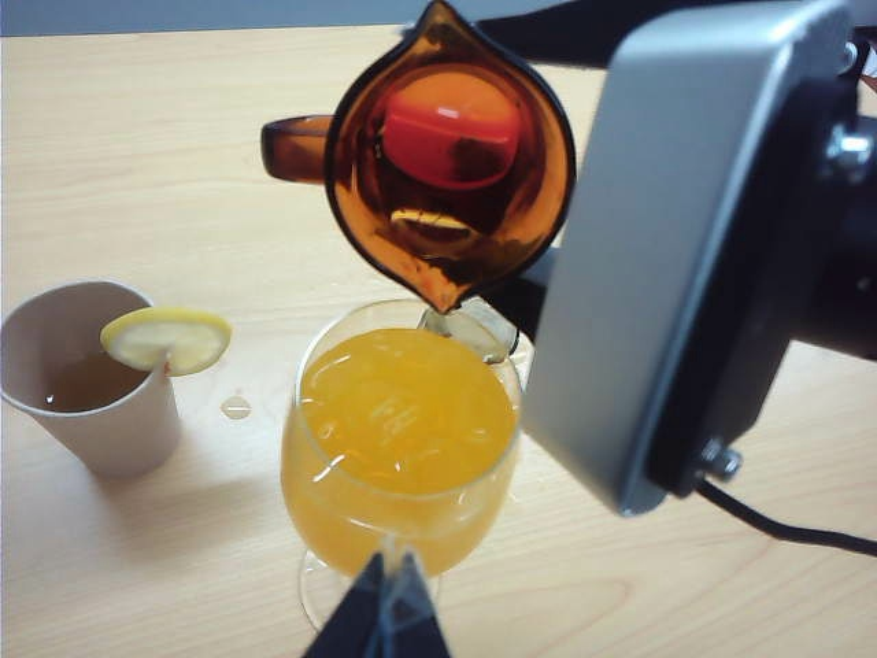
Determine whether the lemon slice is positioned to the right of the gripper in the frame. No
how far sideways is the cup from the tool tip Right: 0.9 cm
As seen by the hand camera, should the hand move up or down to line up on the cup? Up
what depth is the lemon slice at 28.1 cm
